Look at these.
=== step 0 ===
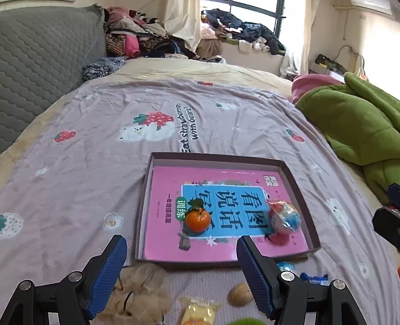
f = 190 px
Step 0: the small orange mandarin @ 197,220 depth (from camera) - 0.276 meters
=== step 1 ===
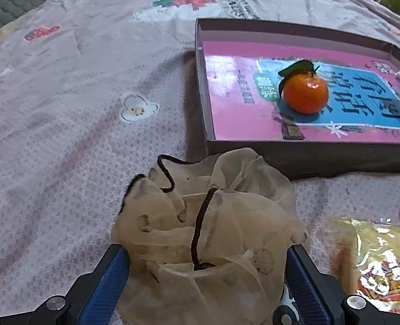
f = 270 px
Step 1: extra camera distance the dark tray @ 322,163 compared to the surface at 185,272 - 0.062 meters
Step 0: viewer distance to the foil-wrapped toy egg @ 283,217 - 0.276 meters
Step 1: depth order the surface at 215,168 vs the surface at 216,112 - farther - the surface at 216,112
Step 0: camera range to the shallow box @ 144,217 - 0.282 meters
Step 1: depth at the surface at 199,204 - 0.109 meters
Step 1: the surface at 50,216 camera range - 0.139 meters
